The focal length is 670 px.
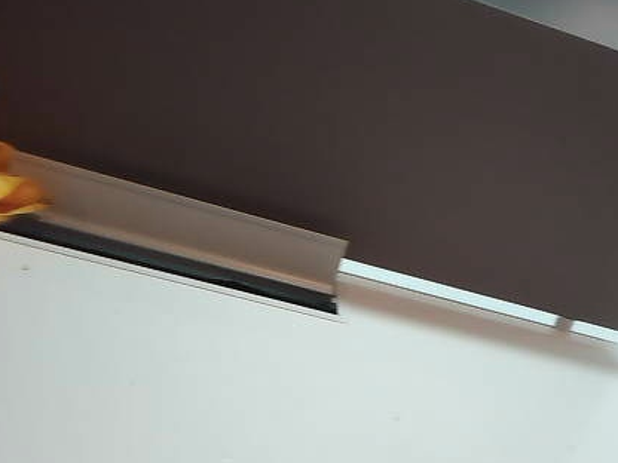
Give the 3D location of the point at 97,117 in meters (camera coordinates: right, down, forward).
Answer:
(-0.223, -0.120, 0.759)

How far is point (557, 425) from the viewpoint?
0.599 m

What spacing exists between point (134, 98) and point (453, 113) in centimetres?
34.4

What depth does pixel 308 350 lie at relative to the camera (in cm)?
61.4

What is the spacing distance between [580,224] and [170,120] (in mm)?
492

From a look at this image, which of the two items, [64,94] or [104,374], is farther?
[64,94]

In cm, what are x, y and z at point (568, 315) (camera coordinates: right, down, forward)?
(33.8, 10.9, 84.8)

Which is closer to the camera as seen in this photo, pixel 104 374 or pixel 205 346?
pixel 104 374

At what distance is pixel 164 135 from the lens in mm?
765

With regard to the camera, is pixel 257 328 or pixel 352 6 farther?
pixel 352 6

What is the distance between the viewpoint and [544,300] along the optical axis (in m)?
0.840

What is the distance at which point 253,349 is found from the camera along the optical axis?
0.590 meters

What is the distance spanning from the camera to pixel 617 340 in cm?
88.0

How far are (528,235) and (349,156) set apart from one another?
0.240 m

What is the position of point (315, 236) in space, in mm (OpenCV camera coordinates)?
(8, 6, 785)

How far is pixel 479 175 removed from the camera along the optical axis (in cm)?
77.6

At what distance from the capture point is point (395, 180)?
2.557ft

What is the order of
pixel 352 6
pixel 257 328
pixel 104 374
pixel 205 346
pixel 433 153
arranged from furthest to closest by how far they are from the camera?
1. pixel 433 153
2. pixel 352 6
3. pixel 257 328
4. pixel 205 346
5. pixel 104 374

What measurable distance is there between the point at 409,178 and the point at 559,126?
0.588ft

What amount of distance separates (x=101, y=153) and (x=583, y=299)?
0.605m

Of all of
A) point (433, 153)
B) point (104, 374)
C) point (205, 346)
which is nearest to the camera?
point (104, 374)

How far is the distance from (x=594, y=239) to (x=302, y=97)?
1.294 ft

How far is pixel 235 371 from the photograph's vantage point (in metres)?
0.546
